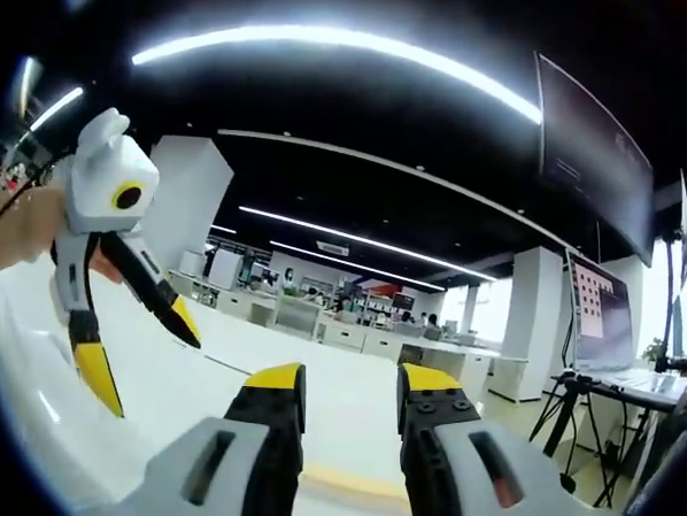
Question: Which has more distance from the camera: the spot at (324, 414) or the spot at (554, 256)?
Answer: the spot at (554, 256)

Question: How far back is the spot at (208, 138) relative to the spot at (190, 93), as seen by the camera?
Answer: 78 centimetres

Question: I want to know how far the spot at (429, 267) is from the camera.
Answer: 474 centimetres

Question: i need the depth for the spot at (392, 310)
Answer: 434 centimetres

